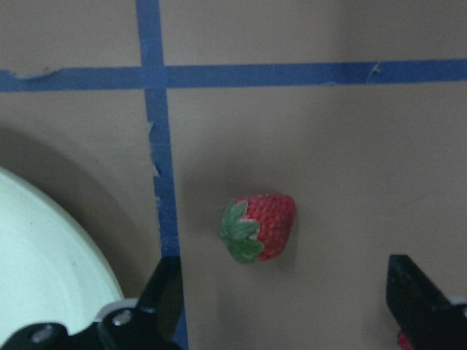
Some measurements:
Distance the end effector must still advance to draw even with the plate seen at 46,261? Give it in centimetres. 2.3
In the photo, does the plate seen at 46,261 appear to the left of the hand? yes
